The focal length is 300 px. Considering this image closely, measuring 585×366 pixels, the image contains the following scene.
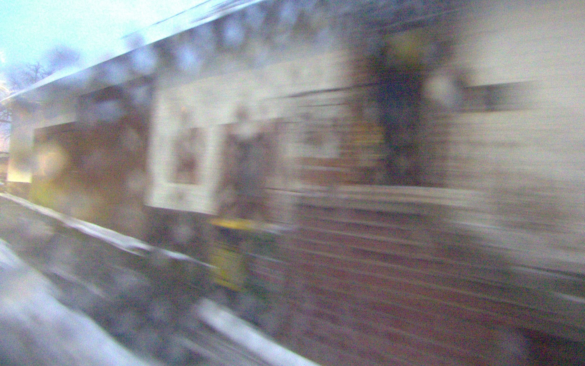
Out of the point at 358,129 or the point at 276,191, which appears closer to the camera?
the point at 358,129

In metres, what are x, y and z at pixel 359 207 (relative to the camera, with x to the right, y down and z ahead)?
(0.49, 0.12, 2.24)

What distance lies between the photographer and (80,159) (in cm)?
761

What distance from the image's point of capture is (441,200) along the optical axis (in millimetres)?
3070

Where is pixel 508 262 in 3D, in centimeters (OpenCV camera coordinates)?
(191, 61, 268)

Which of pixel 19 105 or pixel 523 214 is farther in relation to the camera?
pixel 19 105

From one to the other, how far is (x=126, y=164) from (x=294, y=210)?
17.5 feet

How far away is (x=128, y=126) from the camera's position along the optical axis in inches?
256

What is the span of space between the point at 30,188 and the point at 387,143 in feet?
35.6

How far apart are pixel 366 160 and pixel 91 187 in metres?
6.65

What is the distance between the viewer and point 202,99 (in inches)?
204

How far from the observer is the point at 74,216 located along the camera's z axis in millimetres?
7601

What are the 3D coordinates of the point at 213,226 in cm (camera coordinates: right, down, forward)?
(-129, 54, 483)

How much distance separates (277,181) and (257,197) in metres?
0.62

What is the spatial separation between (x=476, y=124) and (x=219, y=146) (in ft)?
11.9

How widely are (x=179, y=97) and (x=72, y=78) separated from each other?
3.45 metres

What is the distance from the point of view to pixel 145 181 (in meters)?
6.10

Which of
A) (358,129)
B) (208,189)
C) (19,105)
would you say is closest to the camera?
(358,129)

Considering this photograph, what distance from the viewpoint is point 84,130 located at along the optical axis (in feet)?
25.0

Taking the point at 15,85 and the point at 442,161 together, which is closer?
the point at 442,161

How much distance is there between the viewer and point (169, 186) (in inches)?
219

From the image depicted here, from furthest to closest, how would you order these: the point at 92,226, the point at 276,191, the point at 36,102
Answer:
1. the point at 36,102
2. the point at 92,226
3. the point at 276,191

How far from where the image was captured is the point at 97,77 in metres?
6.73
